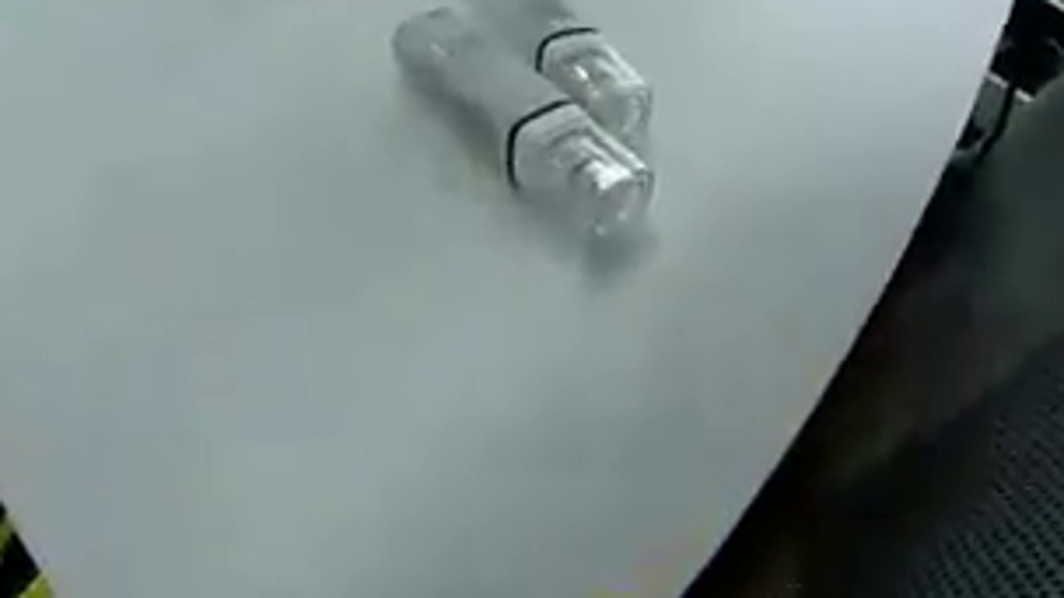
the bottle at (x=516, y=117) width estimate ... 3.3 cm
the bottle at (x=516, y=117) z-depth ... 24.0 cm
